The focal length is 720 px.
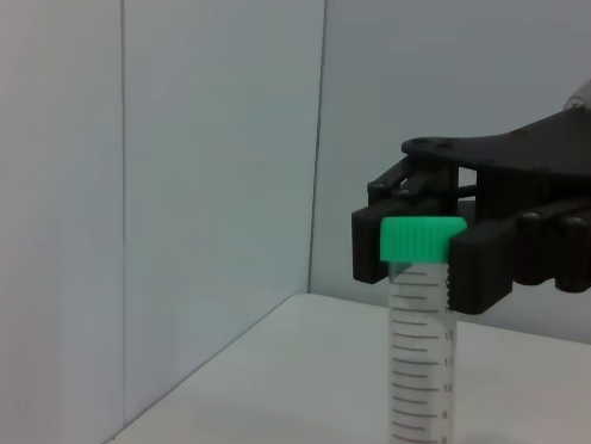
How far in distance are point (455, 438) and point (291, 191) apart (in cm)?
32.2

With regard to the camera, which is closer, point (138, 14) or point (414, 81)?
point (138, 14)

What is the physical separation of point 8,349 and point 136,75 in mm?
195

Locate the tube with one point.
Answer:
[418, 376]

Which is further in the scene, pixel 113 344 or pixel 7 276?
pixel 113 344

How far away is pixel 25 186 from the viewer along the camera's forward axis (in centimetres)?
40.2

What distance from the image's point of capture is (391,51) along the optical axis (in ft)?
2.594

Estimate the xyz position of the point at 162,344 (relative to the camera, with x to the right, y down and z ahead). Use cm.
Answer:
(-10.7, 9.8, 57.9)

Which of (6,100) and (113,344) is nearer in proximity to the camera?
(6,100)

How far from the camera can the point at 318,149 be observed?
0.845 metres

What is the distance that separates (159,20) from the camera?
500 millimetres

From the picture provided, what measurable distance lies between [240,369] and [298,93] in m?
0.293

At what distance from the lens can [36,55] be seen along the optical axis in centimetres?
39.4

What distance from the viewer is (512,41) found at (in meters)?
0.745

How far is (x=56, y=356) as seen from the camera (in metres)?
0.455

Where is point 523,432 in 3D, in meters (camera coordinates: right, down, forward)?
(0.179, 0.166, 0.587)

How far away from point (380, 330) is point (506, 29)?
13.07 inches

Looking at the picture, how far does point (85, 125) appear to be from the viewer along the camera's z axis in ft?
1.452
